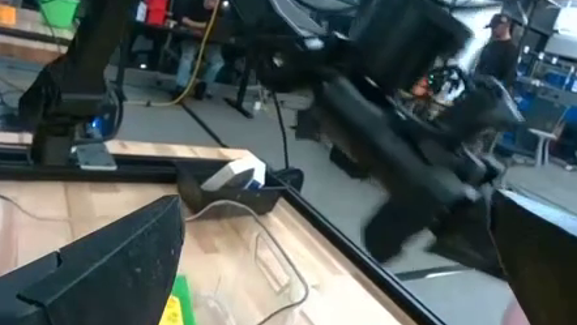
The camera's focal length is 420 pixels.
Along the camera's viewing axis, the surface at <144, 60> is 431.1 centimetres out.
The surface at <337, 244> lies at roughly 64.9 centimetres from the camera.
The surface at <174, 238> appears at a camera distance of 10.1 centimetres.
The surface at <81, 298> has a depth from the camera of 6.7 centimetres.
The estimated depth of the surface at <218, 188> from the camera is 61.8 centimetres.
For the surface at <393, 279> versus the surface at <571, 86>, the deeper object is the surface at <571, 86>.
As the crow flies, the surface at <218, 188> to the surface at <144, 60> is 407.6 centimetres.
